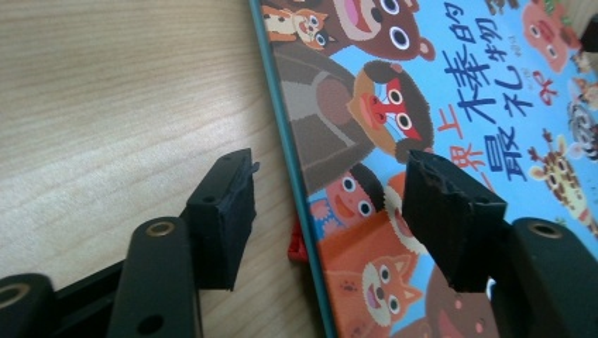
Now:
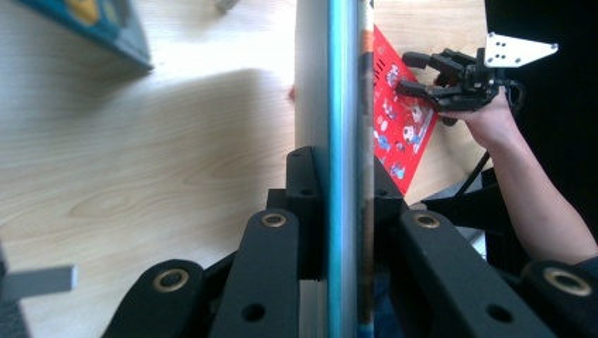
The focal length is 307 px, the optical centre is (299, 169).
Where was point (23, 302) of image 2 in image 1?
out of view
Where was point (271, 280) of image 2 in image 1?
on the gripper
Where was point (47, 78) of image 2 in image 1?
out of view
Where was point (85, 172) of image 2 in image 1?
out of view
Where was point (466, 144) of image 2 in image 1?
out of view
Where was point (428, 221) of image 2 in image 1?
on the gripper
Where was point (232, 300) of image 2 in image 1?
on the gripper
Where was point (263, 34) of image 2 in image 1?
[126, 99]
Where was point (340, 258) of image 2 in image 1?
moved
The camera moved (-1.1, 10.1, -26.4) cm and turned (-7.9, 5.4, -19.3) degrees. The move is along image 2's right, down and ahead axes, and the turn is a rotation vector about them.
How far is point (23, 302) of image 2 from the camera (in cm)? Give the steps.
Match in image 1: out of view, so can't triangulate
Depth by eye ≈ 24.4 cm
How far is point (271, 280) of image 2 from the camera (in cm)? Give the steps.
Match in image 1: it moves with the camera, so can't triangulate
Depth by eye ≈ 5.7 cm
